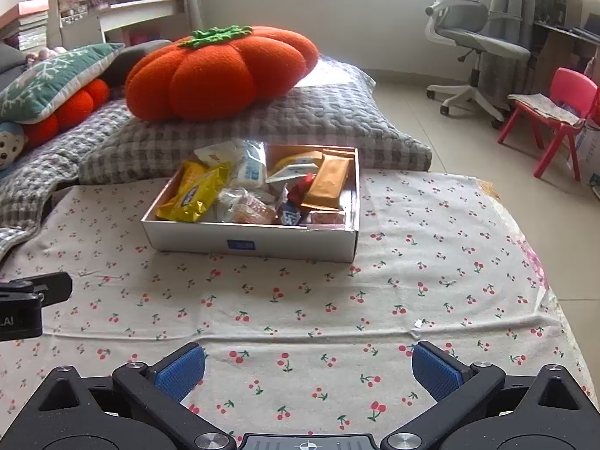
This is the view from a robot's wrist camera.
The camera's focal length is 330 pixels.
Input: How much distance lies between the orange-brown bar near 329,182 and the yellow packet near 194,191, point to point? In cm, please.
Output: 15.4 cm.
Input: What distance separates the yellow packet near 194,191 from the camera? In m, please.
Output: 0.357 m.
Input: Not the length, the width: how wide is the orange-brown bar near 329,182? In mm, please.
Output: 33 mm.
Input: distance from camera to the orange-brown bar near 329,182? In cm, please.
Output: 35.8 cm.
